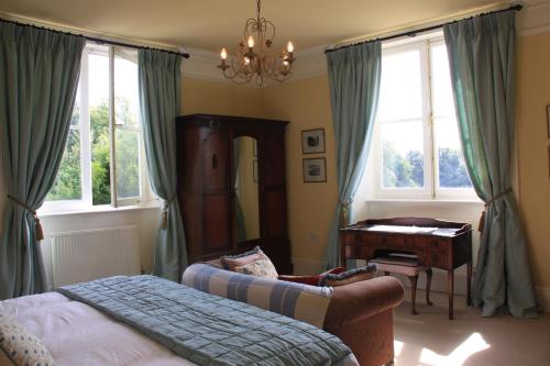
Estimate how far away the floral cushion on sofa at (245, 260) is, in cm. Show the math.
Edges: (219, 259), (277, 271)
Physical size ≈ 39.1 cm
Size in pixels = √((277 - 219)² + (271 - 259)²) = 59 px
Focal length ≈ 460 px
Depth = focal length · physical size / size in pixels = 460 · 39.1 / 59 = 304.8 cm
